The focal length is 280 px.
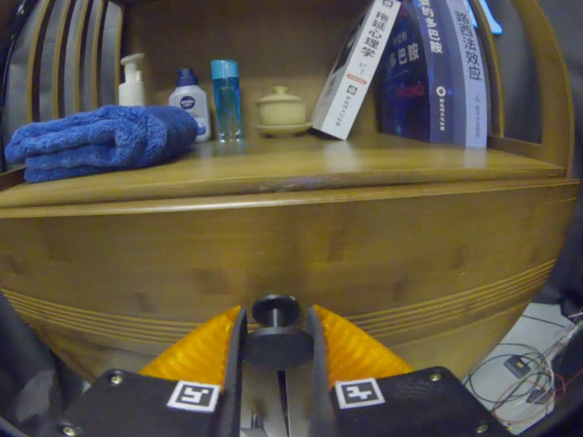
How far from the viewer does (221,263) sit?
147mm

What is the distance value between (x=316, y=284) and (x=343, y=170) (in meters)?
0.078

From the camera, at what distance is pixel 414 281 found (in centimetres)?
16.6

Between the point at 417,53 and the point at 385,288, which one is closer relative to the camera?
the point at 385,288

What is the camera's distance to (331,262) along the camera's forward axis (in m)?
0.153

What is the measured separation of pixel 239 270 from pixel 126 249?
0.068 meters

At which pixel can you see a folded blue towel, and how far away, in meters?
[100,141], 0.175 meters

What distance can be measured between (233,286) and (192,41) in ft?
1.678

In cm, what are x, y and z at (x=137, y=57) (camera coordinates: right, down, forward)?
(-24.9, -30.0, 32.7)

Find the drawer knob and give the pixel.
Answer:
(275, 330)

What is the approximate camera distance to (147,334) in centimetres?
16.0

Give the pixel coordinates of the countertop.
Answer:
[324, 166]

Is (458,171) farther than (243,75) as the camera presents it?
No

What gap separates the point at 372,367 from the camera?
3.41 inches

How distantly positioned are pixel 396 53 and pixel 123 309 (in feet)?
1.529

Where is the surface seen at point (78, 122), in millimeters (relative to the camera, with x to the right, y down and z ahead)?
(-183, -93, 173)

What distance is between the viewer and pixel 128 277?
145mm

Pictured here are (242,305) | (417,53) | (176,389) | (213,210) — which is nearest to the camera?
(176,389)

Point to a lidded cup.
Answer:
[281,111]

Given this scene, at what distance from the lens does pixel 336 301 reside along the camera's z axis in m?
0.164

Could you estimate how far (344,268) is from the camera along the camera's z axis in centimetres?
15.6
